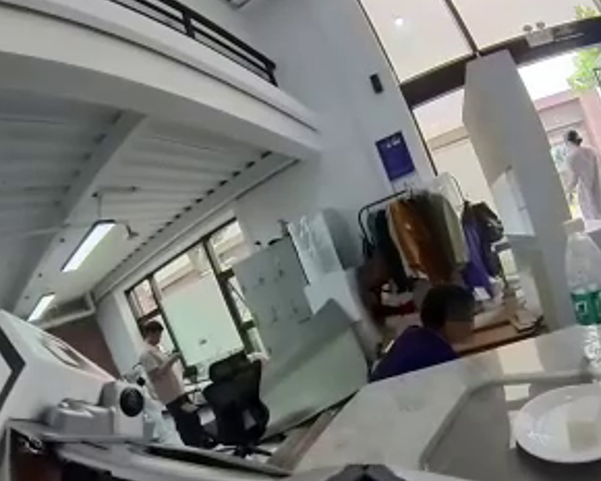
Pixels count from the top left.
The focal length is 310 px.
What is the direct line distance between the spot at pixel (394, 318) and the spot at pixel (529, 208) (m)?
About 1.80 metres
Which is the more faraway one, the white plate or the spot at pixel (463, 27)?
The spot at pixel (463, 27)
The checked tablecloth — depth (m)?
Can't see any checked tablecloth
